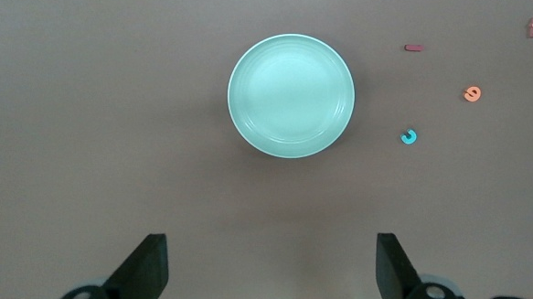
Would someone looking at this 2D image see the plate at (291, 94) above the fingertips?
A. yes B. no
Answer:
A.
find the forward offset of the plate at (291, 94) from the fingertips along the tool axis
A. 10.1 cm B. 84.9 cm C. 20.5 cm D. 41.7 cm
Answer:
D.
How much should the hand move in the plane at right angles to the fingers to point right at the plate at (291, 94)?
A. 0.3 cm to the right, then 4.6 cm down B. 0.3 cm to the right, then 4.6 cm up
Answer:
B.
